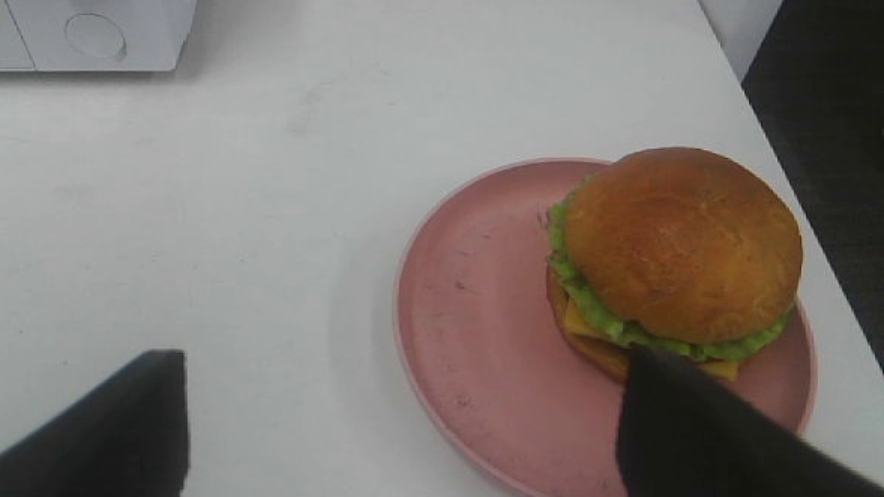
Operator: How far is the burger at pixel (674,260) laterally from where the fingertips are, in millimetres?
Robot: 115 mm to the right.
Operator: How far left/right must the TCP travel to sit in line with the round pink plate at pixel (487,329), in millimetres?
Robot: 48 mm to the right.
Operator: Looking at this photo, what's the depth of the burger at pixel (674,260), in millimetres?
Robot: About 310 mm.
